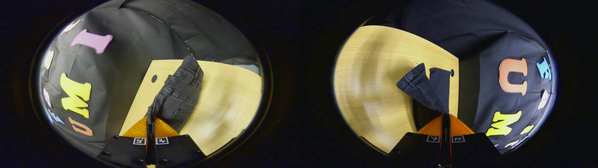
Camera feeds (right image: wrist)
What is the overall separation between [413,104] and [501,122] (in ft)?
2.06

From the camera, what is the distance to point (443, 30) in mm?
425

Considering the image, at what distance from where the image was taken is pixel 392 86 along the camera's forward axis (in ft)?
0.48

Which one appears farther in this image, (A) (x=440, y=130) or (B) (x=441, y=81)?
(B) (x=441, y=81)

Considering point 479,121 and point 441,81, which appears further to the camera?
point 479,121

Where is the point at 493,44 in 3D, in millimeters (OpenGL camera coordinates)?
(331, 340, -396)

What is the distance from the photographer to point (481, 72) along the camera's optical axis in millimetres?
467

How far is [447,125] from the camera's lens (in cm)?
9.4

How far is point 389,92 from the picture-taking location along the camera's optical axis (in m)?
0.14

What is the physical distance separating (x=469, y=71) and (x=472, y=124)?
1.610 ft

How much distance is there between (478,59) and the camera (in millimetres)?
467

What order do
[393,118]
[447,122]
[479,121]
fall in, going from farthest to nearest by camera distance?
[479,121] > [393,118] > [447,122]

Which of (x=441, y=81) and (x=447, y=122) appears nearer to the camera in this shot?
(x=447, y=122)

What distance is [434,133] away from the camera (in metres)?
0.07

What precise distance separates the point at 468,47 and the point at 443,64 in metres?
0.31

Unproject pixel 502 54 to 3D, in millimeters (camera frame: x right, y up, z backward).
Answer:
(383, 247, -383)

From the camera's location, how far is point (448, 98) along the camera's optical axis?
0.43 m

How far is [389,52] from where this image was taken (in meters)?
0.12

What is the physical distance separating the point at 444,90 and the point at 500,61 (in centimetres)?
43.4

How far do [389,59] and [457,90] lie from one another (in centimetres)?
50.0

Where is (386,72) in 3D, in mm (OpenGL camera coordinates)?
(-144, 34, -130)

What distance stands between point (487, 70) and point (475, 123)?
1.543ft

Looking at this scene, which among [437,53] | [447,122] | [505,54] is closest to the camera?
[447,122]
